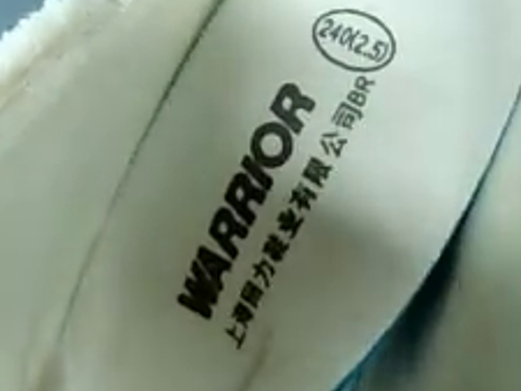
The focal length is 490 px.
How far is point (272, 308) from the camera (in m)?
0.087
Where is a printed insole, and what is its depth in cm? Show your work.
Pixel: (299, 181)
Opposite edges: (148, 127), (424, 276)
Size in pixels = √((424 − 148)² + (276 − 127)²) = 314 px
Actual size ≈ 5.5 cm
Distance = focal length × actual size ÷ size in pixels = 490 × 5.5 ÷ 314 = 8.6 cm
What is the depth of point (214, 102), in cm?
8.3
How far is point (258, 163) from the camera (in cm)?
8.3
